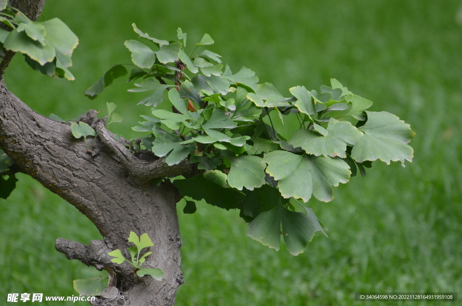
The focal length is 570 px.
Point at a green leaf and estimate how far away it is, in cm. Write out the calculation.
Pixel: (306, 174)
Edges: (266, 168), (348, 180)
Size in pixels = sqrt((348 - 266)^2 + (180 - 168)^2) = 83 px
Physical size ≈ 6.7 cm
Distance from the camera = focal length * physical size / size in pixels = 570 * 6.7 / 83 = 46.0 cm
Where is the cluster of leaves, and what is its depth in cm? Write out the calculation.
Pixel: (251, 136)
Edges: (99, 79), (411, 159)
Size in pixels = sqrt((411 - 99)^2 + (159 - 79)^2) = 322 px
Physical size ≈ 27.6 cm
Distance from the camera = focal length * physical size / size in pixels = 570 * 27.6 / 322 = 48.9 cm
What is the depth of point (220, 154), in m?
0.48
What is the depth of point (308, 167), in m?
0.46
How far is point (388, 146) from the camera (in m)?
0.47
